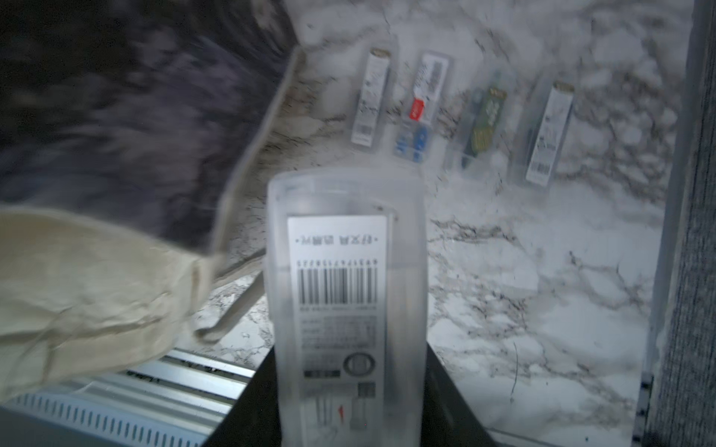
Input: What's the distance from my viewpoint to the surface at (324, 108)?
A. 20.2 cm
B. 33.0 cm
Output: B
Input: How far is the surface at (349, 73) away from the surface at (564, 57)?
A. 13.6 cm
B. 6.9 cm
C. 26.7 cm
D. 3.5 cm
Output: C
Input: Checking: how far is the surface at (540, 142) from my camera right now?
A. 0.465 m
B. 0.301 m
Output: B
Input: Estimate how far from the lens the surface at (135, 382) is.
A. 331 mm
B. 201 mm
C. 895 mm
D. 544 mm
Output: A
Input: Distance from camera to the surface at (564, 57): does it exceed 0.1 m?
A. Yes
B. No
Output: A
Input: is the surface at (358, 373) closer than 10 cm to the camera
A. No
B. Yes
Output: B
